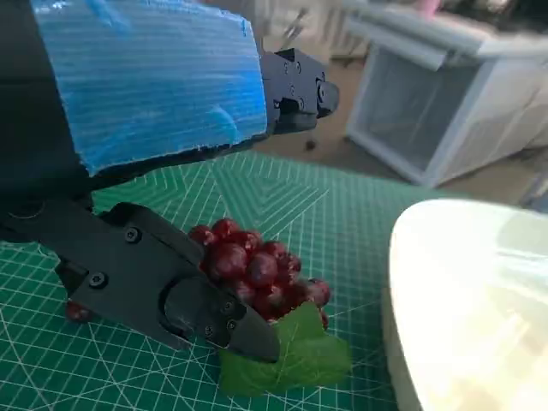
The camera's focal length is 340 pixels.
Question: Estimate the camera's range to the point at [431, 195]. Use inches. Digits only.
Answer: 15.1

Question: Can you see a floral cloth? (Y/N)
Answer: N

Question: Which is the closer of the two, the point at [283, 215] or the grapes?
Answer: grapes

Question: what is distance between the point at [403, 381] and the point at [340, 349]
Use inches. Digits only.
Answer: 1.3

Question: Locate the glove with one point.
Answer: no glove in view

